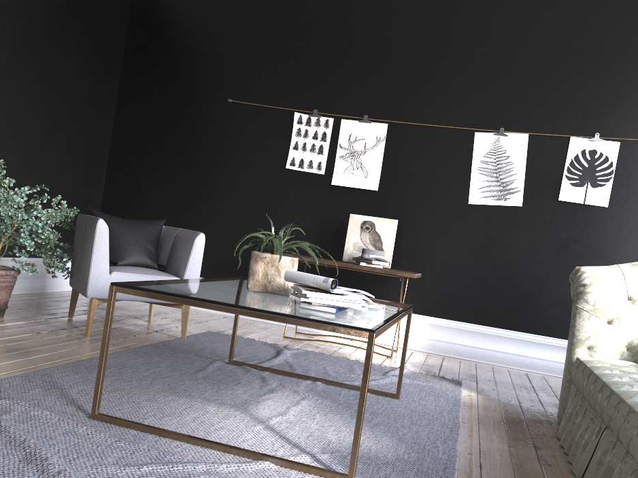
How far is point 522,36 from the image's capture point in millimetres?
5481

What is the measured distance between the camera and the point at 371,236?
5433 mm

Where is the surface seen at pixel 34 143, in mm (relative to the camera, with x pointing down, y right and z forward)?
(-861, -2555, 5386)

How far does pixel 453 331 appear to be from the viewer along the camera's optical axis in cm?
549

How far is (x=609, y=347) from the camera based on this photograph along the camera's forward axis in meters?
3.44

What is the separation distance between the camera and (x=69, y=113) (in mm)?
5790

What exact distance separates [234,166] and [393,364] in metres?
2.66

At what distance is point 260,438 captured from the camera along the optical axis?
2496 millimetres

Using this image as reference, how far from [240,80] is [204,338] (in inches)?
113

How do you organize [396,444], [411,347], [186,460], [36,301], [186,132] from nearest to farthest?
[186,460], [396,444], [36,301], [411,347], [186,132]

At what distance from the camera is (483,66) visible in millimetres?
5555

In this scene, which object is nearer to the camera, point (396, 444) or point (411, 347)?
point (396, 444)

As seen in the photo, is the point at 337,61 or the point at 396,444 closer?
the point at 396,444

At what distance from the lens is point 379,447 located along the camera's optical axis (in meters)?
2.61

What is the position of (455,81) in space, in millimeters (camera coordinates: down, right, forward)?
(-1460, 1261, 5612)

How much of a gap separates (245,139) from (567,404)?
3.95 metres

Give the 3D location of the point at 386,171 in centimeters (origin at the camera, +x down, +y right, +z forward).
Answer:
(-64, 64, 573)

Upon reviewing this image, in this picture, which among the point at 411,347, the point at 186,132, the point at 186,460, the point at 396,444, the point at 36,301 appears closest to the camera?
the point at 186,460

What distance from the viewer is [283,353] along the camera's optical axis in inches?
169

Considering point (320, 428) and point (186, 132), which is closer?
point (320, 428)

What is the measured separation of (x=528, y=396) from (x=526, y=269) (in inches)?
58.6

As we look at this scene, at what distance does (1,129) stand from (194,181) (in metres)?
1.85

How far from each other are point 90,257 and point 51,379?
129cm
